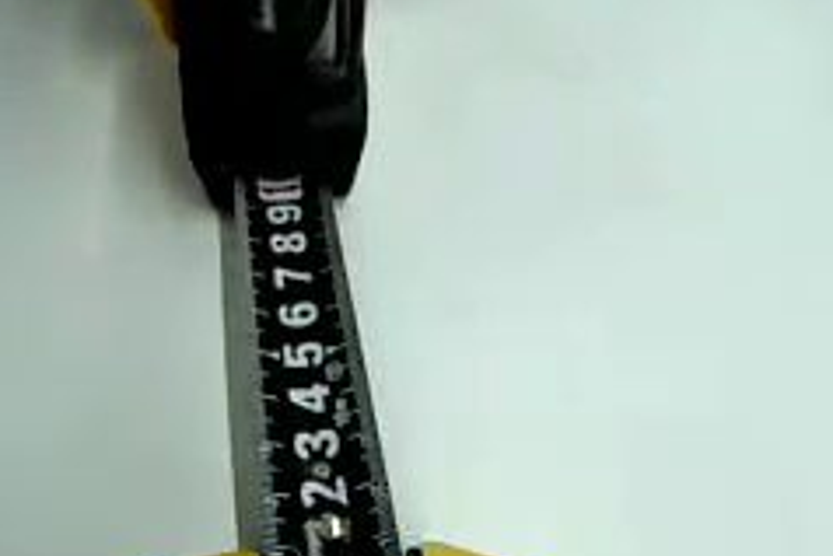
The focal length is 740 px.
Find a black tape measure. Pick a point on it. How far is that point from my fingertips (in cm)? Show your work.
Where the fingertips would meet: pixel (367, 517), depth: about 12.5 cm
Black tape measure: pixel (327, 536), depth: about 11.4 cm
Forward = object depth - fingertip depth = 11.4 - 12.5 = -1.1 cm
Right of the fingertips: about -0.7 cm
Down from the fingertips: about -0.2 cm
Total distance = sqrt(forward^2 + right^2 + down^2) = sqrt((-1.1)^2 + (-0.7)^2 + (-0.2)^2) = 1.3 cm
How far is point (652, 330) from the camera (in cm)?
16.3
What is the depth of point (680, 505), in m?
0.132
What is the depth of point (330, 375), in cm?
14.1
